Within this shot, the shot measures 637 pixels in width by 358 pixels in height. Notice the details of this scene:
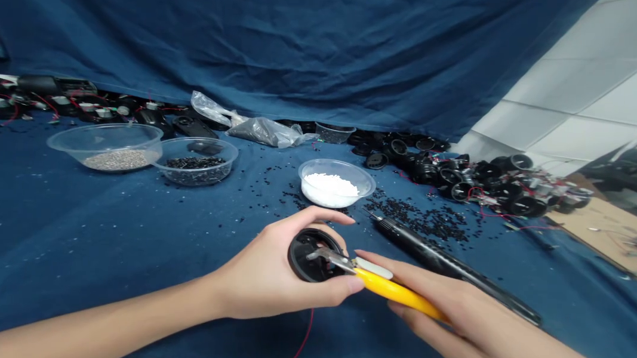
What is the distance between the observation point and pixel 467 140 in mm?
715

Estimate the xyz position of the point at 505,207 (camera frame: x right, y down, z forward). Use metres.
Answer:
(0.417, 0.084, 0.473)

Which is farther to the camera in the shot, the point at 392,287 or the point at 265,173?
the point at 265,173

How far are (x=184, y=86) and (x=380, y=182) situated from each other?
63.2 cm

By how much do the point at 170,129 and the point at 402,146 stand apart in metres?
0.608

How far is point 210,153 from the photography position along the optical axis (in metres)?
0.407

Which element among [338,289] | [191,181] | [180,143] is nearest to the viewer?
[338,289]

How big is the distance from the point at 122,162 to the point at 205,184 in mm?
145

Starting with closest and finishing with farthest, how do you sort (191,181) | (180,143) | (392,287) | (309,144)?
(392,287), (191,181), (180,143), (309,144)

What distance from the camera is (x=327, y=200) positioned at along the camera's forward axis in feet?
1.079

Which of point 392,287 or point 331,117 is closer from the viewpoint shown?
point 392,287

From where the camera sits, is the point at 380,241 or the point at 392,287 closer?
the point at 392,287

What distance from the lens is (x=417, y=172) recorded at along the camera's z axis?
0.507 m

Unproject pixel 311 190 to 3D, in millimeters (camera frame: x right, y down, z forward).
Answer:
(-13, 26, 331)

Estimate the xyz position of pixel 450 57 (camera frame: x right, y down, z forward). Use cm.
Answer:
(32.3, -39.9, 49.4)

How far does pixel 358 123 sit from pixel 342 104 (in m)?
0.095

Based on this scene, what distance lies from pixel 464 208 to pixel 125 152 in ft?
2.328

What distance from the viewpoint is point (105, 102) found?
43.2cm

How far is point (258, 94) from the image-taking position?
0.538 m

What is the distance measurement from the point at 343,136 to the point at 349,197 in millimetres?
374

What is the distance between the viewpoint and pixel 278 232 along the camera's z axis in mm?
156

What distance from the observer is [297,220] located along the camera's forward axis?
6.52 inches

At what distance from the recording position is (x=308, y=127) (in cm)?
62.5
